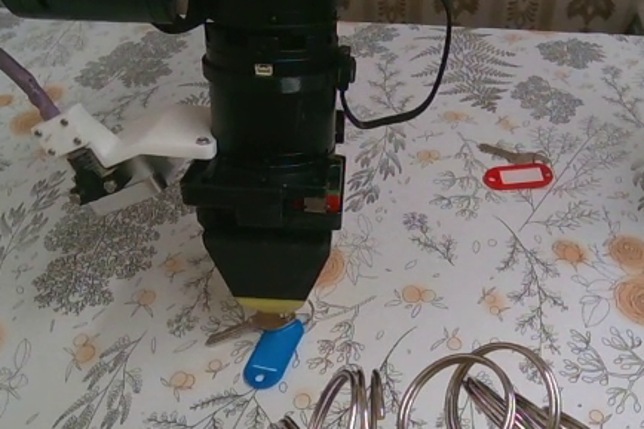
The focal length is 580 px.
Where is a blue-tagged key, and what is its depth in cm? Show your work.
Position in the image: (272, 357)
Opposite edges: (255, 388), (286, 327)
Apparent span = √((286 - 255)² + (388 - 327)²) = 68 px
Physical span ≈ 3.8 cm
Distance = focal length · physical span / apparent span = 580 · 3.8 / 68 = 32.4 cm
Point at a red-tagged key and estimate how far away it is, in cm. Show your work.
Position in the image: (531, 175)
Opposite edges: (484, 179), (552, 175)
Apparent span = √((552 - 484)² + (179 - 175)²) = 68 px
Physical span ≈ 4.9 cm
Distance = focal length · physical span / apparent span = 580 · 4.9 / 68 = 41.8 cm
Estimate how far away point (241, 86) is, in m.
0.219
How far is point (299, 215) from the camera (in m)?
0.248
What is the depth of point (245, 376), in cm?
31.0
